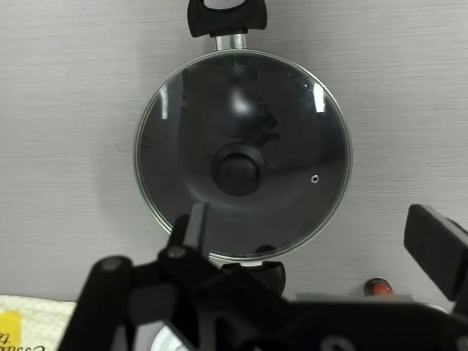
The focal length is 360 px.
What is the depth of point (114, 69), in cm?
49.8
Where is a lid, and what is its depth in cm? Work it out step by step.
Pixel: (220, 138)
Edges: (150, 100), (336, 207)
Size in the image = √((336 − 150)² + (207 − 100)²) = 215 px
Physical size ≈ 23.9 cm
Distance from the camera = focal length × physical size ÷ size in the image = 360 × 23.9 ÷ 215 = 40.0 cm
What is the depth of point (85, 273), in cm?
60.4
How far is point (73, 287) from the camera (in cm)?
61.4
